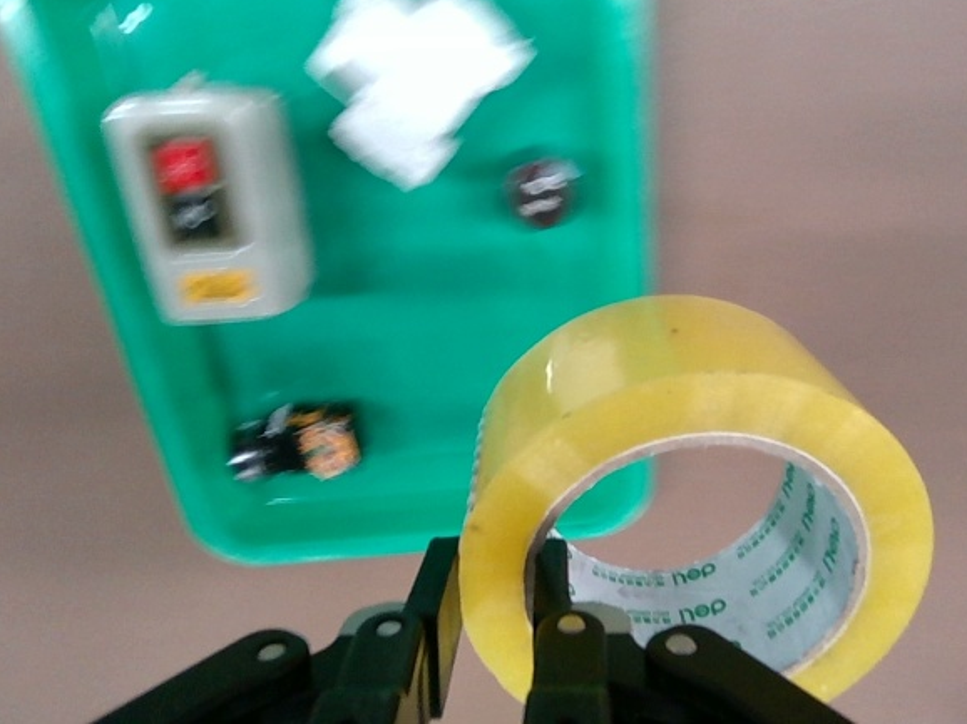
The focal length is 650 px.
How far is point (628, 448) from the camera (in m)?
0.130
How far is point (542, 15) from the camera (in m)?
0.291
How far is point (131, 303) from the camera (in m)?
0.310
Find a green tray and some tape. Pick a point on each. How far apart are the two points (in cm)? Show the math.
Green tray: at (435, 290), depth ≈ 34.3 cm
Tape: at (646, 377), depth ≈ 12.6 cm
Offset in the image plane ≈ 8.1 cm
Depth offset = 34.3 - 12.6 = 21.7 cm
Distance = √(offset in the image plane² + depth offset²) = √(8.1² + 21.7²) = 23.2 cm
